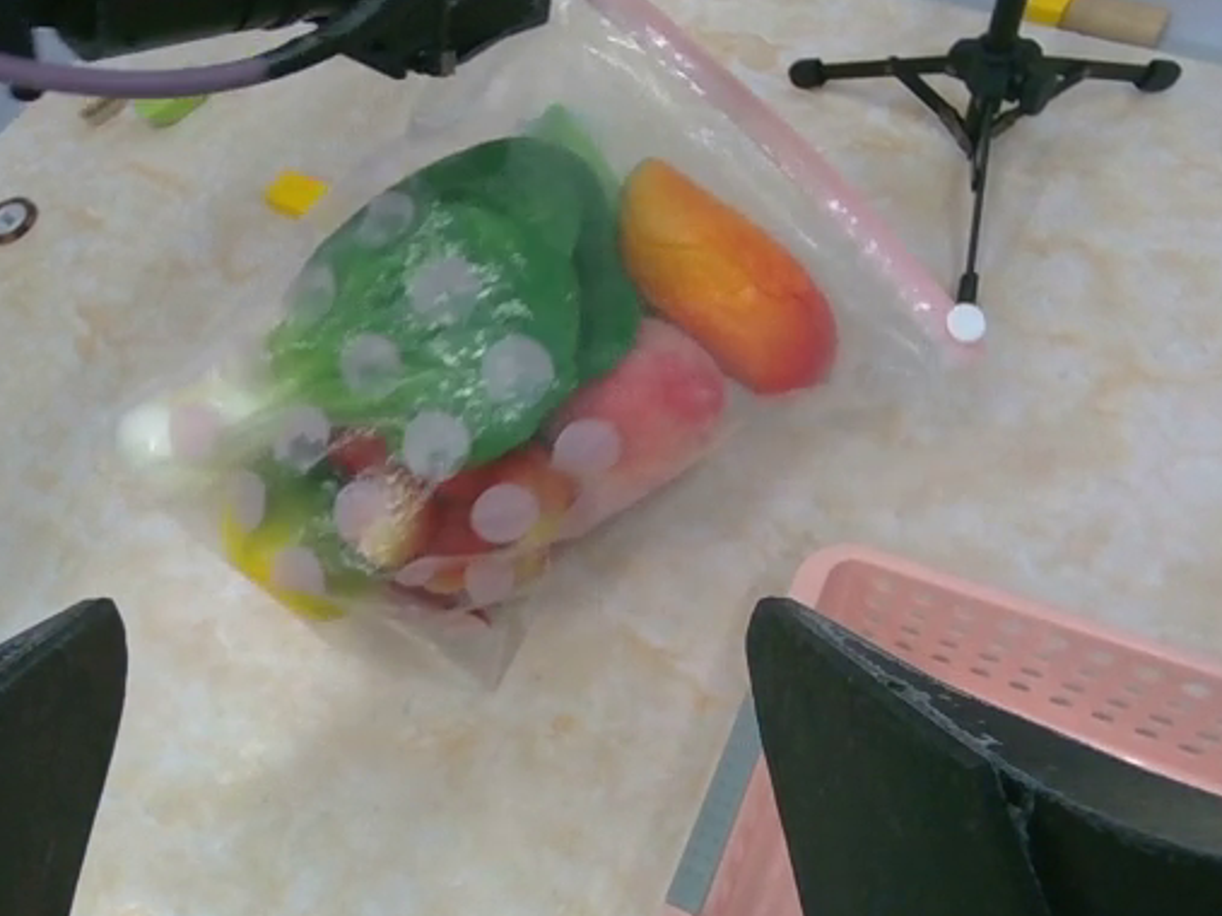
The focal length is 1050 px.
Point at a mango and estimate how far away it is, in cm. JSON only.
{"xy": [731, 273], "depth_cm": 40.3}
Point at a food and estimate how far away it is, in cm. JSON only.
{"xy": [478, 345], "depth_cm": 38.3}
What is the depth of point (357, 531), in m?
0.40
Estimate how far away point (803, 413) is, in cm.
50.9
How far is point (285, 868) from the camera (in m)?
0.45
